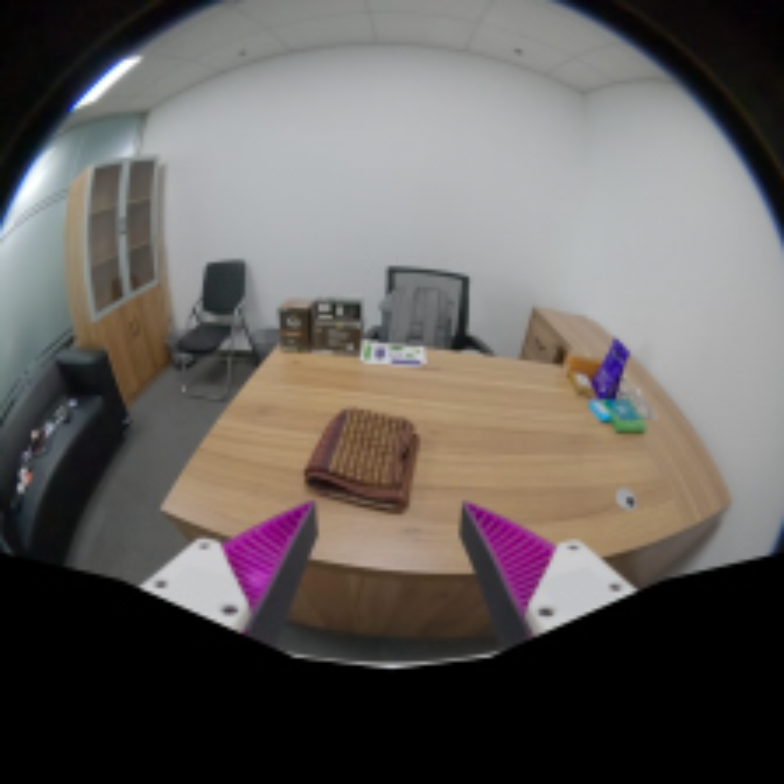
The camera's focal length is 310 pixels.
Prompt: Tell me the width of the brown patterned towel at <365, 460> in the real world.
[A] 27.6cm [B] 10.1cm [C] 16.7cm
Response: C

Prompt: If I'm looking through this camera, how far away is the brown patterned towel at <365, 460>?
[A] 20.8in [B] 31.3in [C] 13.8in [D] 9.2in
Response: A

